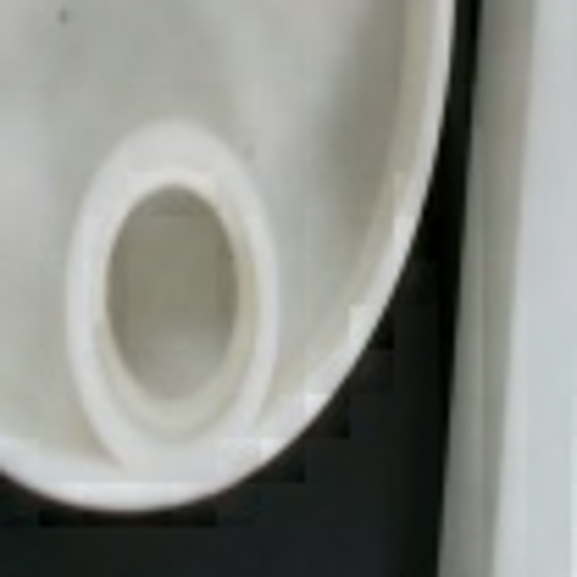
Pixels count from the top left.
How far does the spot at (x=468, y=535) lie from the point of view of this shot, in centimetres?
16 centimetres
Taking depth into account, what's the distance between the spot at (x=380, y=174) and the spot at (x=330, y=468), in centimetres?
4 centimetres
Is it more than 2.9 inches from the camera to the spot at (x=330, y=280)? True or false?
True
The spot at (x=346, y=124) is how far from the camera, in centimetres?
17 centimetres
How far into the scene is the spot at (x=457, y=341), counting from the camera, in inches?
7 inches
